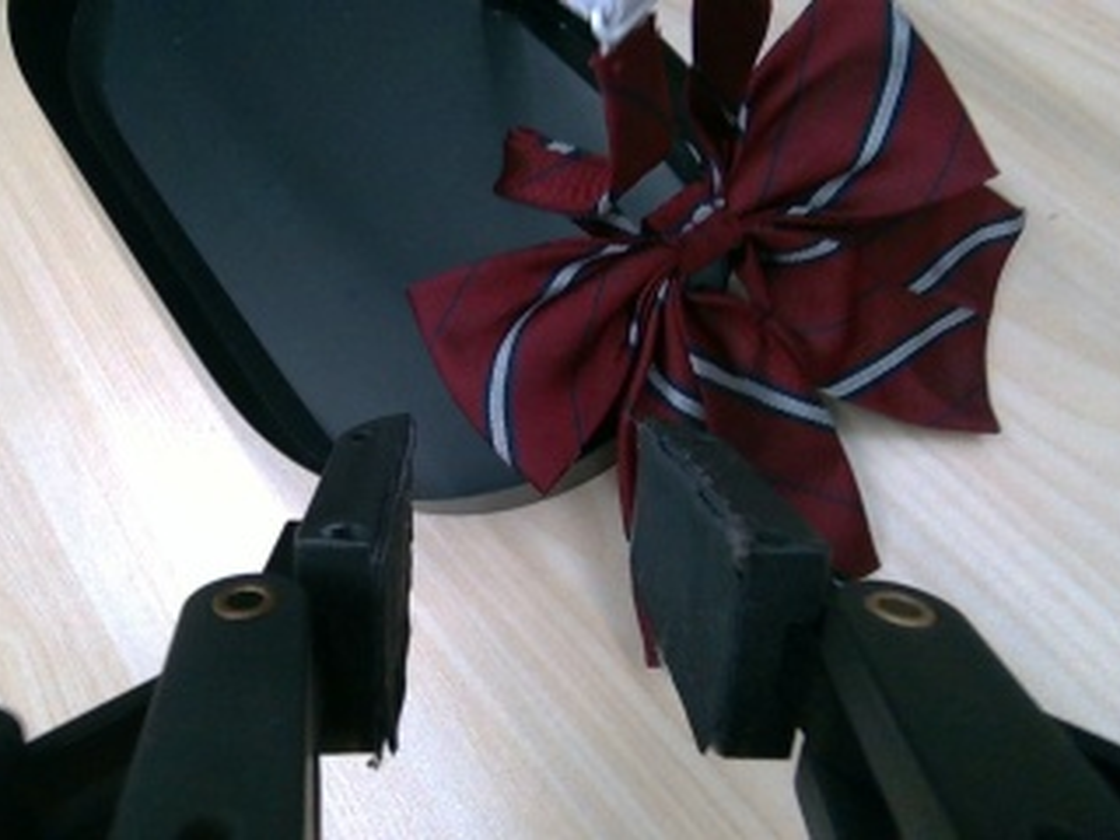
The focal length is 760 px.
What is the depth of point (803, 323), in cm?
17.6
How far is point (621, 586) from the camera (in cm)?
20.3
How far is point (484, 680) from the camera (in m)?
0.204
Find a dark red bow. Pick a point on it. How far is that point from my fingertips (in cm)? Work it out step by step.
Where the fingertips would meet: pixel (509, 478), depth ≈ 11.2 cm
Dark red bow: pixel (789, 295), depth ≈ 17.4 cm
Forward = object depth - fingertip depth = 17.4 - 11.2 = 6.2 cm
Right of the fingertips ≈ 6.9 cm
Down from the fingertips ≈ -3.7 cm
Straight-line distance = sqrt(forward^2 + right^2 + down^2) = sqrt(6.2^2 + 6.9^2 + (-3.7)^2) = 10.0 cm
